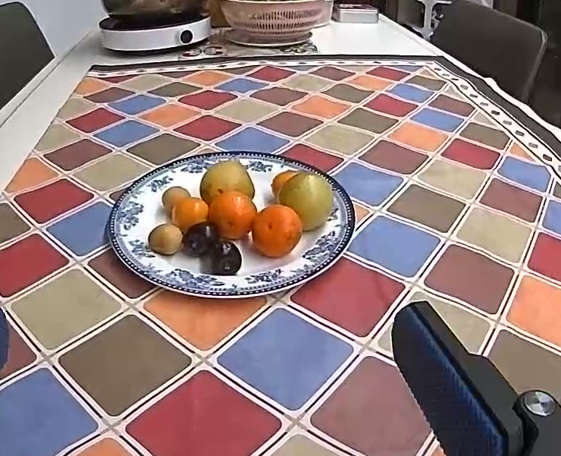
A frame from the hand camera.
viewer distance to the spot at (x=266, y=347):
31.3 cm.
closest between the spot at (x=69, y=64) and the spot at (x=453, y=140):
The spot at (x=453, y=140).
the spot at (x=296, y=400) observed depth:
27.8 cm.
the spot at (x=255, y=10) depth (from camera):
85.4 cm.
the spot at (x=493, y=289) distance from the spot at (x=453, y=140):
28.3 cm.
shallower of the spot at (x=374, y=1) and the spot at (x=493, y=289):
The spot at (x=493, y=289).
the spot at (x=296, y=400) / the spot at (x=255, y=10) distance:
78.9 cm.
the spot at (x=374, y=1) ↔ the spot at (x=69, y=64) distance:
209.2 cm.
